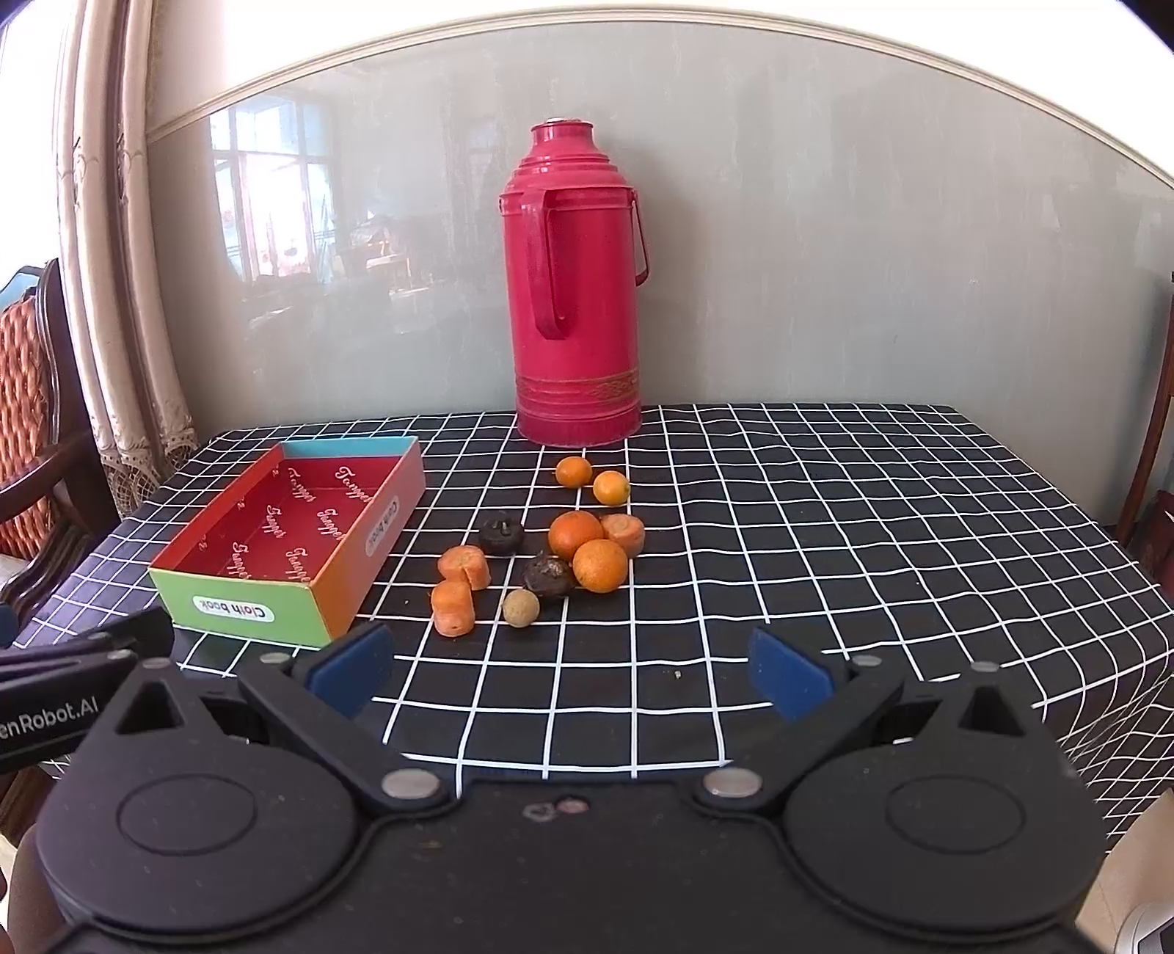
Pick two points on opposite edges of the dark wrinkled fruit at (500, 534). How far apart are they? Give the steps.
Real span ≈ 3.6 cm
Opposite edges: (479, 528), (521, 541)
Span in pixels = sqrt((521 - 479)^2 + (541 - 528)^2) = 44 px
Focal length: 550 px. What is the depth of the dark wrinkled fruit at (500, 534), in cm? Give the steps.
Depth = focal length * real span / span in pixels = 550 * 3.6 / 44 = 45.0 cm
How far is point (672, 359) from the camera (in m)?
0.695
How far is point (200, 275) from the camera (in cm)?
65.5
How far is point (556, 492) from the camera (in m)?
0.518
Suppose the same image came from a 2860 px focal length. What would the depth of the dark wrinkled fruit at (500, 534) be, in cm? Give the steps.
Depth = focal length * real span / span in pixels = 2860 * 3.6 / 44 = 234.0 cm
